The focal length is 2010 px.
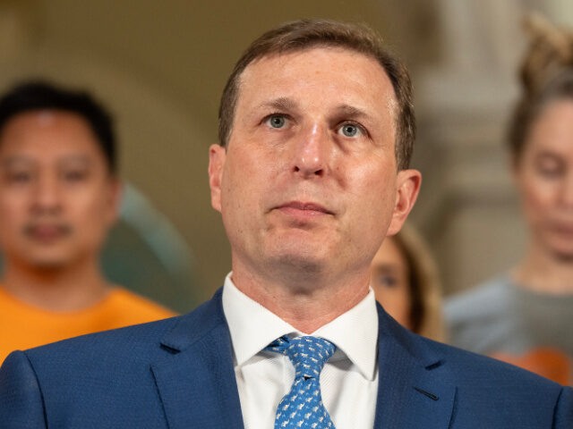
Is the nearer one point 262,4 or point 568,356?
point 568,356

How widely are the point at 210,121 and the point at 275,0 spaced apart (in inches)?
28.6

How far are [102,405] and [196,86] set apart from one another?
5.98 m

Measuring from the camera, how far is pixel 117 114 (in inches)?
313

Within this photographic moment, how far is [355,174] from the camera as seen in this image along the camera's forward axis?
362cm

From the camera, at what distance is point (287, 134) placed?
3.64 metres

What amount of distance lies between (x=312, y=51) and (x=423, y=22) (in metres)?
5.76

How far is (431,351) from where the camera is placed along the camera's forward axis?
3816mm

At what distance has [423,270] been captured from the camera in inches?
259

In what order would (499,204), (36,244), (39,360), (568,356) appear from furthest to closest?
1. (499,204)
2. (568,356)
3. (36,244)
4. (39,360)

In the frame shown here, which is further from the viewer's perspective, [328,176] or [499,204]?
[499,204]

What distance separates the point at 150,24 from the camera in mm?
9266

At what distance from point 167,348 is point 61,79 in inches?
169

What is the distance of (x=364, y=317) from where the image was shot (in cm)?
372

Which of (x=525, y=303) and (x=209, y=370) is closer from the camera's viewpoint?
(x=209, y=370)

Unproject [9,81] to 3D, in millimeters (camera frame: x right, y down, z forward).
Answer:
(-1053, -505, 7637)

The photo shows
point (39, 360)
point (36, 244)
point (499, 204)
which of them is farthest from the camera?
point (499, 204)

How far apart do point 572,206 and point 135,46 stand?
262cm

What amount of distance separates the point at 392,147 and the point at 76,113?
9.20 ft

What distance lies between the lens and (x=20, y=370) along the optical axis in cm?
338

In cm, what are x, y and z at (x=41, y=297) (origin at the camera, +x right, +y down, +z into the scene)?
(-71, 24, 583)

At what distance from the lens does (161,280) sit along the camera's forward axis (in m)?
7.93

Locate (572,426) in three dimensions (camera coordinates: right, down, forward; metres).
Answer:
(0.53, 0.39, 3.71)
